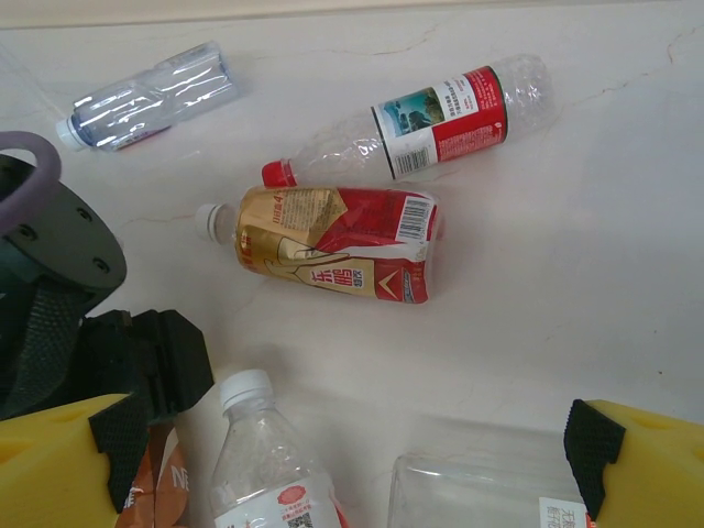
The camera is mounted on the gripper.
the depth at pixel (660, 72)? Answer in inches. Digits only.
14.4
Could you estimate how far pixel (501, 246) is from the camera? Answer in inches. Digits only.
12.6
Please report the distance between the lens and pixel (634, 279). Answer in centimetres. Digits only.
28.9
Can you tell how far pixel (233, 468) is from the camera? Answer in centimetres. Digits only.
23.2
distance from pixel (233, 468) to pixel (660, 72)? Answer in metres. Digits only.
0.448
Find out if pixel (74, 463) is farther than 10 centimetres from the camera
no
